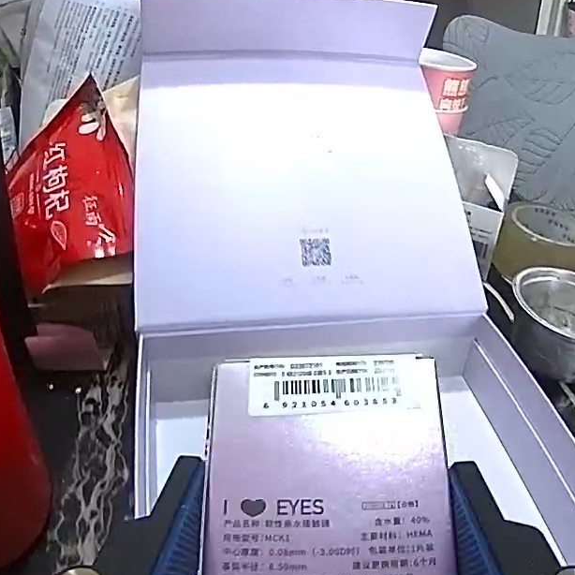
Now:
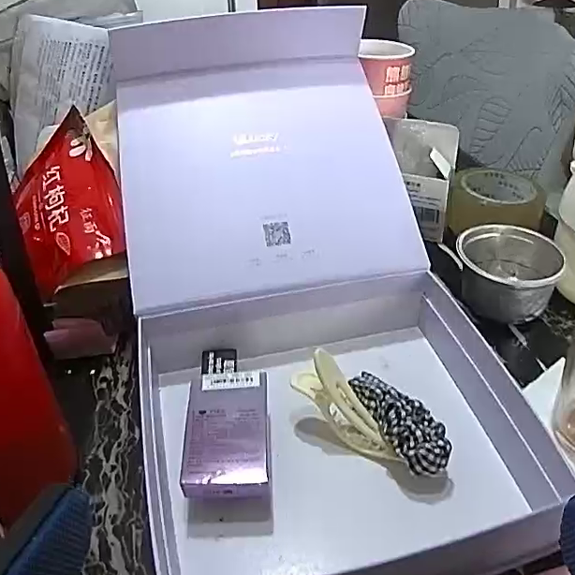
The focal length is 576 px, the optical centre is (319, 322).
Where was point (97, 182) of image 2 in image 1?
[108, 166]
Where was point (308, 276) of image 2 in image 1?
[348, 307]
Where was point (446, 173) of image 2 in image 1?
[500, 204]
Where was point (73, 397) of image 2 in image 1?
[51, 421]
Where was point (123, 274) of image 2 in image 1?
[126, 279]
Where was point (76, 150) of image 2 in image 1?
[87, 126]
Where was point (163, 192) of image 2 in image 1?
[184, 187]
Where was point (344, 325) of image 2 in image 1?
hidden
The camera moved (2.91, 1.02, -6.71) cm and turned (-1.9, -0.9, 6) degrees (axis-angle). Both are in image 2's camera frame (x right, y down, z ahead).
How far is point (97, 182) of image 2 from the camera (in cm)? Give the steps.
Match in image 1: (108, 166)
Lens distortion: too large to triangulate
Depth by eye ≈ 41.8 cm
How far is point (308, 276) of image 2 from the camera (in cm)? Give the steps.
Match in image 1: (348, 307)
Lens distortion: small
Without the rotation = (348, 307) rotated by (1.9, 0.9, -6) degrees = (354, 284)
Disparity in x = 354 - 308 = 46 px
Pixels from centre = 354 - 319 = 35 px
Depth = (focal length · move right - pixels from centre · move ahead) / disparity = (576 · 2.91 - 35 · (-6.71)) / 46 = (1676.16 - (-234.85)) / 46 = 1911.01 / 46 = 41.5 cm
